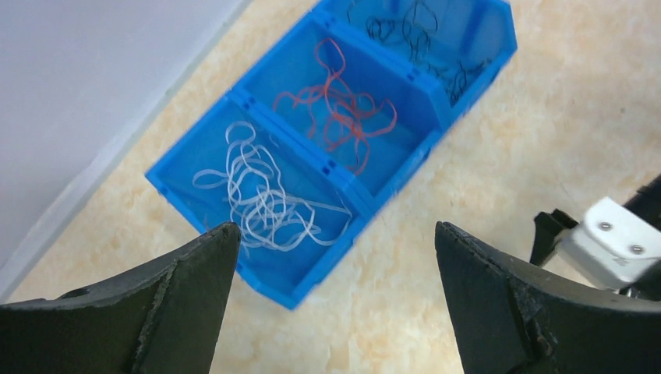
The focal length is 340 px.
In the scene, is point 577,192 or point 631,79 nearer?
point 577,192

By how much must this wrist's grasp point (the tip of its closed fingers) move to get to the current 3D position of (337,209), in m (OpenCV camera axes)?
(0.003, 0.013, 0.325)

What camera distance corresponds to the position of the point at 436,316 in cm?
42.5

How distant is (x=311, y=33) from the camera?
0.460 meters

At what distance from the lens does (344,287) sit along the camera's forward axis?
17.68 inches

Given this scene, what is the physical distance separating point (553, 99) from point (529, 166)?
4.46 inches

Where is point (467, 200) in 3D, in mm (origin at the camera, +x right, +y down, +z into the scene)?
(180, 19, 461)

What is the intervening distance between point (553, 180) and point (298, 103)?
38.4 centimetres

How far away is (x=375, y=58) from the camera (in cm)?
41.5

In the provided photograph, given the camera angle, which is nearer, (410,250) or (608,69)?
(410,250)

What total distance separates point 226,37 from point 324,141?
0.282m

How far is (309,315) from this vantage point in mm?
444

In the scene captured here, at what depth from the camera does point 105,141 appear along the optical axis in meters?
0.555

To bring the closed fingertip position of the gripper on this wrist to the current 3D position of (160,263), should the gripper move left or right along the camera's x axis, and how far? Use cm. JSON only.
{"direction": "left", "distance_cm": 5.1}

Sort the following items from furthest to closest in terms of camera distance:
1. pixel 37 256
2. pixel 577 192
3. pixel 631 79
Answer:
pixel 37 256 → pixel 631 79 → pixel 577 192

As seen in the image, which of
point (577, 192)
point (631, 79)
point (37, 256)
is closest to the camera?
point (577, 192)

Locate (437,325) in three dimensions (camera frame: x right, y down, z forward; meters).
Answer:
(0.128, 0.174, 0.422)

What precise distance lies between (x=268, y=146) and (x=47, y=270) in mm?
391

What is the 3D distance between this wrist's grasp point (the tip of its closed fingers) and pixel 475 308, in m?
0.065

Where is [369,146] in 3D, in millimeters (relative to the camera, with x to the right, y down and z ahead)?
(49, -60, 499)

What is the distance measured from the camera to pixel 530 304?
3.00 inches

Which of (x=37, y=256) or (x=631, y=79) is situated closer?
(x=631, y=79)

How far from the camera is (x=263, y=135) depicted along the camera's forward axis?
486mm

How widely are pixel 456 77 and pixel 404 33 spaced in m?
0.111

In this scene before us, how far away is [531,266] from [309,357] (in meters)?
0.389

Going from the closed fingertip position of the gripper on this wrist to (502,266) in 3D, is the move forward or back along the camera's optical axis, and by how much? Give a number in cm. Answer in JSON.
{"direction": "back", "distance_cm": 5.4}

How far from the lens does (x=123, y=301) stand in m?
0.070
